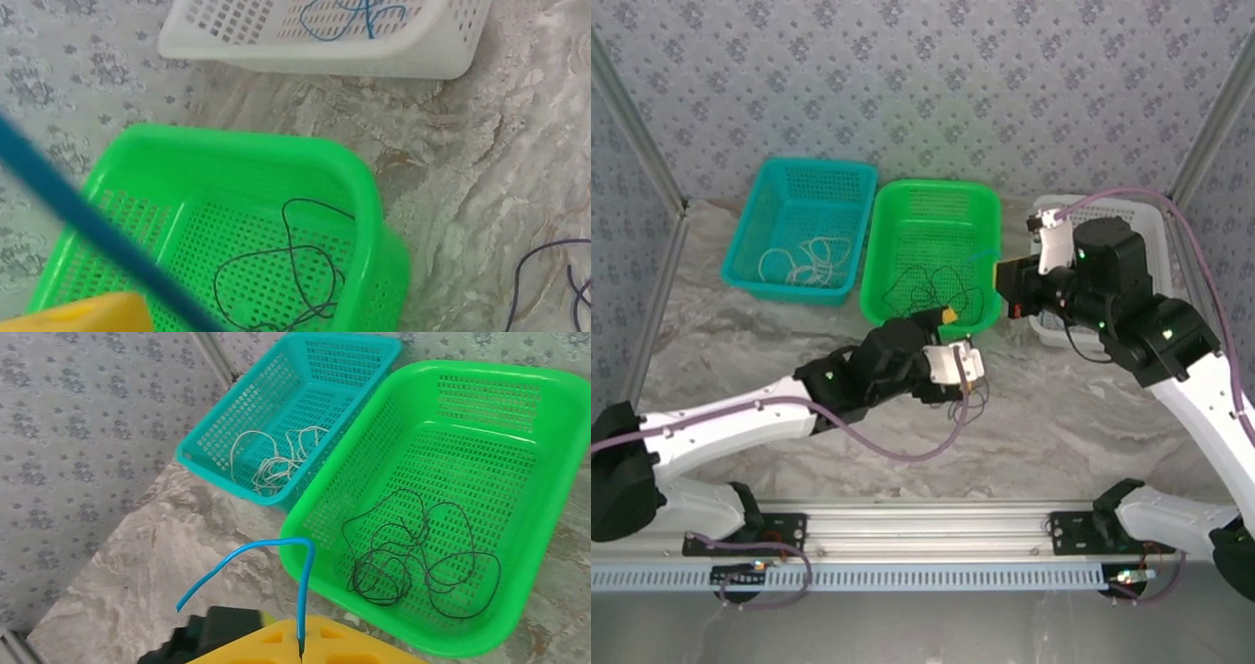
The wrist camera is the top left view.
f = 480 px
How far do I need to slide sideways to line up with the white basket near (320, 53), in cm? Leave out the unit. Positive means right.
-3.1
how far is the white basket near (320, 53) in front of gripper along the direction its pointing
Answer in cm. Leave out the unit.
23.4
